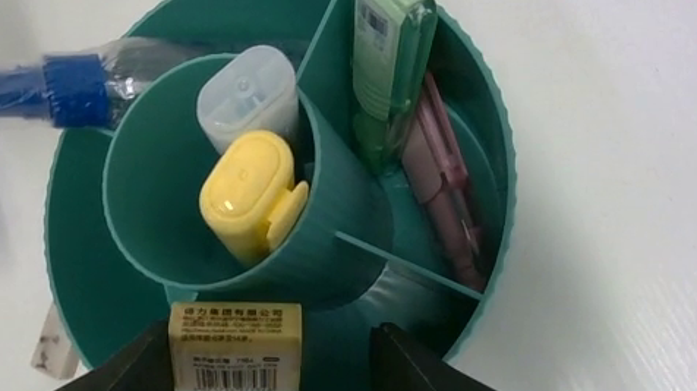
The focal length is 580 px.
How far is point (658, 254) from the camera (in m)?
0.213
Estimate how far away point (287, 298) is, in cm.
16.8
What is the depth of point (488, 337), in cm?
23.0
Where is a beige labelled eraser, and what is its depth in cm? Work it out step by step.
Position in the image: (236, 347)
Opposite edges: (170, 347), (301, 348)
Span in the image = sqrt((301 - 170)**2 + (348 - 347)**2) = 131 px
True span ~ 3.1 cm
Depth = focal length * true span / span in the image = 580 * 3.1 / 131 = 13.7 cm
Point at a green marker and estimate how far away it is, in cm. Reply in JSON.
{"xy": [393, 44], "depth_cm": 15.8}
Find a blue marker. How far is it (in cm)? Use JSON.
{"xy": [46, 90], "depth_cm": 17.1}
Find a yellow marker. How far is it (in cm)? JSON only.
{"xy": [251, 195], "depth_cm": 12.0}
